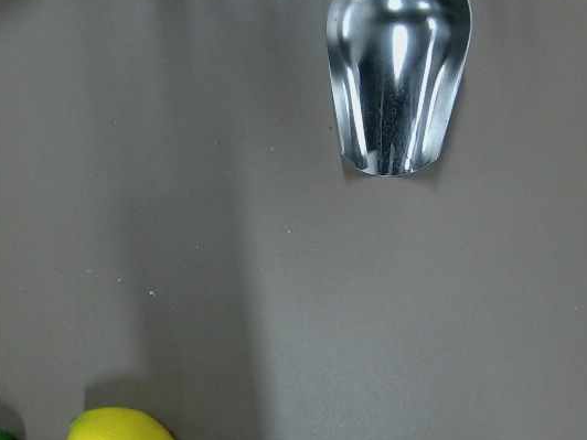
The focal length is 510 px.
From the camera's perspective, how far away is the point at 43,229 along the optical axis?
398 millimetres

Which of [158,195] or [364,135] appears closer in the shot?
[364,135]

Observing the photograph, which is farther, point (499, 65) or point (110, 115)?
point (110, 115)

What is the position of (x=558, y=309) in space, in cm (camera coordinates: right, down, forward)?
(19.5, 6.6, 36.9)

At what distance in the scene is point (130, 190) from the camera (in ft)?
1.283

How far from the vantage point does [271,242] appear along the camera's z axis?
384 mm

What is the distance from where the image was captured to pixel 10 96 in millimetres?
396

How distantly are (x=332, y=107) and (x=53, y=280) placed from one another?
25.1 cm

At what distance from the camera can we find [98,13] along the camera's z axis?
38.8cm

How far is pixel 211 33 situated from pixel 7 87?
0.534 feet

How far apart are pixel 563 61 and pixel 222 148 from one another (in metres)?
0.257

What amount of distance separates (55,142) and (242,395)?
0.784 ft

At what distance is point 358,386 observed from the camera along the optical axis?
1.256ft

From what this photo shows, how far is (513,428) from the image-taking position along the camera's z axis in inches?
14.76

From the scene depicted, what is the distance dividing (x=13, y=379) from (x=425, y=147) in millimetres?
360

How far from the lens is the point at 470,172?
0.370 m

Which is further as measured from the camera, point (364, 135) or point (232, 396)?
point (232, 396)

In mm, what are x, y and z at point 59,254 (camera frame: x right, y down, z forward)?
(-179, 26, 398)

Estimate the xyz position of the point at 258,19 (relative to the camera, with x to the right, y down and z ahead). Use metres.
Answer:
(-0.026, -0.149, 0.378)

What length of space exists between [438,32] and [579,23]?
0.111 m

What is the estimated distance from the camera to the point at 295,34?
37.7 cm
